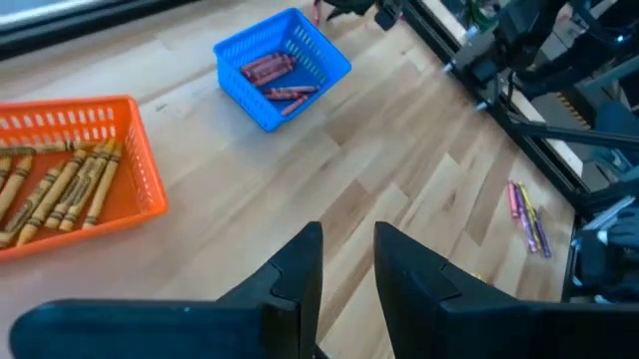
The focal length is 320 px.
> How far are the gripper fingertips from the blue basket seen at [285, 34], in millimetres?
412 millimetres.
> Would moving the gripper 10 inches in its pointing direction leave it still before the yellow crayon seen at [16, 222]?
Nope.
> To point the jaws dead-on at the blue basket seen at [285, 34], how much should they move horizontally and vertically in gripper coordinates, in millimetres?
Left: 62 millimetres; up: 96 millimetres.
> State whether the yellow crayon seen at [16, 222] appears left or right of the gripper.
Left.
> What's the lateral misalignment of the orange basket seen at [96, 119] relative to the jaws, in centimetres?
Left: 21 centimetres.
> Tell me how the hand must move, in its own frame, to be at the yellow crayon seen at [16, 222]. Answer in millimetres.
Left: 246 millimetres; down: 59 millimetres; forward: 124 millimetres.
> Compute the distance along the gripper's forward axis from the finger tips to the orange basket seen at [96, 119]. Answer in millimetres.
186 millimetres.
